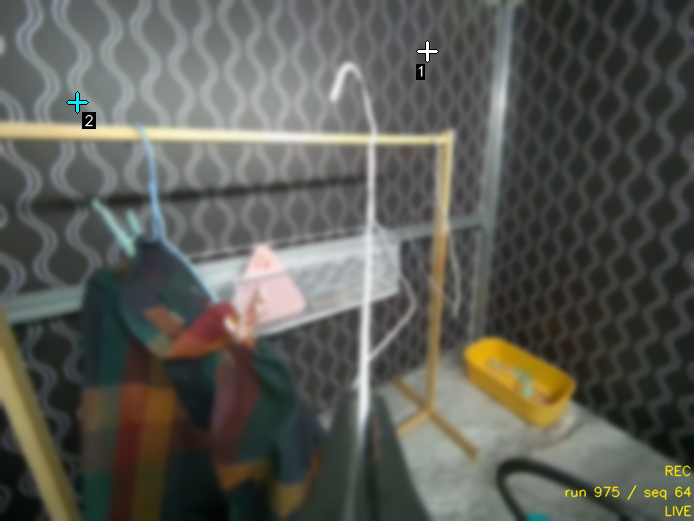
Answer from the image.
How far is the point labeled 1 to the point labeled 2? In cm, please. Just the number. 68.7
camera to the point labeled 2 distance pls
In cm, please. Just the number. 42.7
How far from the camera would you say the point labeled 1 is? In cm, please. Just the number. 67.9
